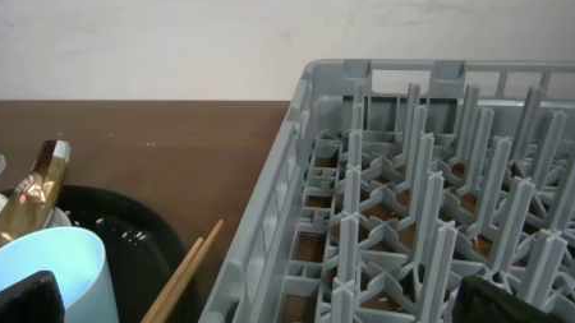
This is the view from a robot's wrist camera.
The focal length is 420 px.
Is pixel (x=389, y=40) more remote from the camera than pixel (x=196, y=312)? Return a boolean.
Answer: true
What's the range from the camera to the blue cup (m)? Reply in plain English. Write 'n/a' for anything that's not in the picture.
Answer: Around 0.215 m.
For this image, determine the depth of pixel (x=381, y=215). Answer in m. Reply in plain English.
Answer: Its depth is about 0.383 m.
